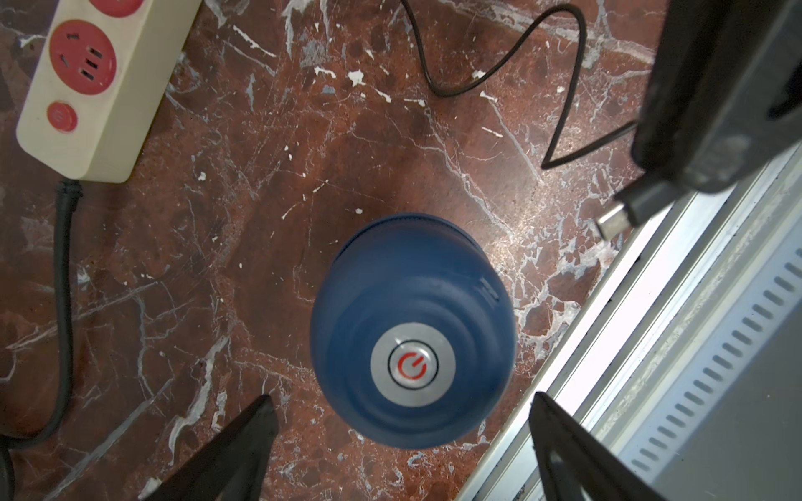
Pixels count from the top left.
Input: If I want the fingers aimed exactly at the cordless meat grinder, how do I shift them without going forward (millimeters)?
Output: right 4mm / up 23mm
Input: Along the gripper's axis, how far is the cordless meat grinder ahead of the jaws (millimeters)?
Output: approximately 11mm
